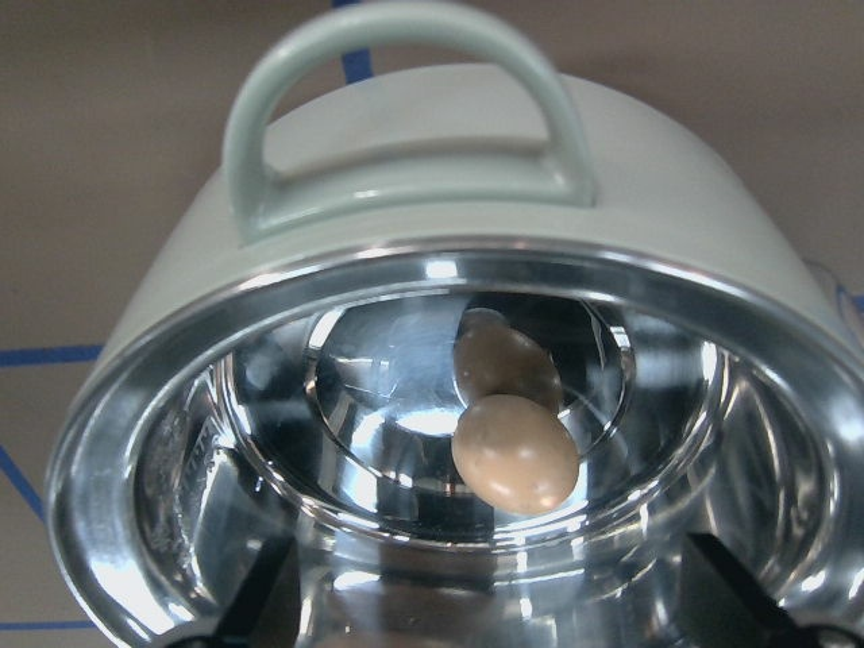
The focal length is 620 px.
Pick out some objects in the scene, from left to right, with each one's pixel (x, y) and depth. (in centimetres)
- brown egg: [490, 357], 25.7 cm
- brown egg: [510, 451], 23.3 cm

